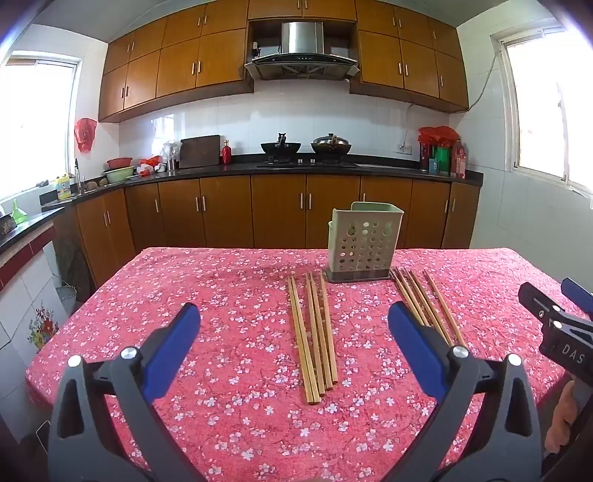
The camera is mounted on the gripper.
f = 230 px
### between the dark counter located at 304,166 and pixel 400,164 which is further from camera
pixel 400,164

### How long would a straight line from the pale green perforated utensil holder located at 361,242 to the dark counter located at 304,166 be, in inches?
Best guess: 49.6 inches.

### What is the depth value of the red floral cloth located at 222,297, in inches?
Its depth is about 14.9 inches.

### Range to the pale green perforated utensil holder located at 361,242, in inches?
Roughly 15.8 inches.

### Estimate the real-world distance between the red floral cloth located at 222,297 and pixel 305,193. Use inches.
Just about 49.5 inches.

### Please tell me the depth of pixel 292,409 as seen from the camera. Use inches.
That's 7.5 inches.

